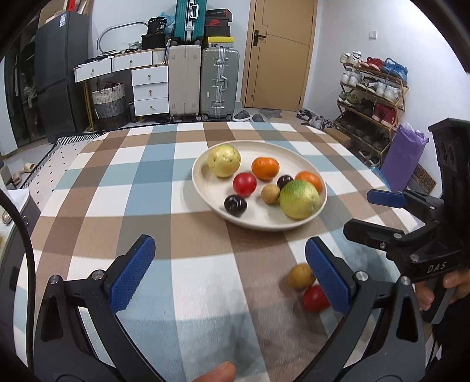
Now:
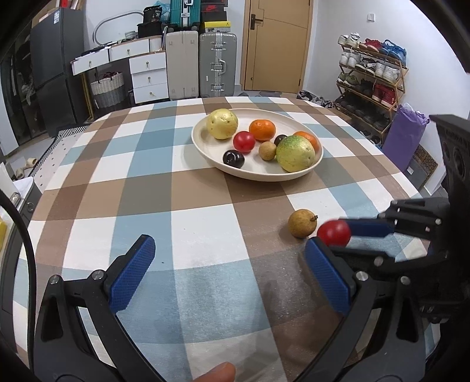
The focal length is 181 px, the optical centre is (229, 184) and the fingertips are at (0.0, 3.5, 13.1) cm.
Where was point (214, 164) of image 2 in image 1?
[215, 211]
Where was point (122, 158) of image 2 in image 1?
[119, 190]
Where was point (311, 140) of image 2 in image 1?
[316, 183]
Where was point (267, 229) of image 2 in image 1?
[267, 282]
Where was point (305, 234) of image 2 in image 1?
[305, 287]
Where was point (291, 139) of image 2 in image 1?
[296, 185]
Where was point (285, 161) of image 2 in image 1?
[289, 209]
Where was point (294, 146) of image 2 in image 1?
[299, 195]
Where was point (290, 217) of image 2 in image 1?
[291, 271]
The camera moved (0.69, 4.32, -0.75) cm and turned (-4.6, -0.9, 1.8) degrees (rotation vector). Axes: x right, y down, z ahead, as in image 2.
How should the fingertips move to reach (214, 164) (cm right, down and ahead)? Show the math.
Same point in image 1: (215, 211)
Lens distortion: small
Corrected for the turn = (215, 211) rotated by (4.6, 0.9, -1.8) degrees = (219, 197)
Parallax in y = 197 - 164 = 33 px
Pixels from centre = 197 - 184 = 13 px
Depth = (focal length * move down - pixels from centre * move ahead) / parallax = (181 * 4.32 - 13 * (-0.75)) / 33 = (781.92 - (-9.75)) / 33 = 791.67 / 33 = 24.0 cm
Right of the camera = (x - centre x) * depth / focal length = (214 - 229) * 24.0 / 181 = -2.0 cm
Down from the camera = (y - centre y) * depth / focal length = (164 - 184) * 24.0 / 181 = -2.7 cm
Offset = (right, down, depth) - fingertips = (-2.0, -2.7, 24.0) - (0.0, 3.5, 13.1) = (-2.0, -6.2, 10.9) cm
Between the fingers? no
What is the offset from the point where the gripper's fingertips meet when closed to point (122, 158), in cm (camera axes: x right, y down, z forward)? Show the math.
Same point in image 1: (119, 190)
Lens distortion: too large to triangulate
Depth: about 28.7 cm
Right of the camera: about -19.6 cm
Down from the camera: about -4.7 cm
Offset = (right, down, depth) - fingertips = (-19.6, -4.7, 28.7) - (0.0, 3.5, 13.1) = (-19.6, -8.2, 15.6) cm
Between the fingers? no
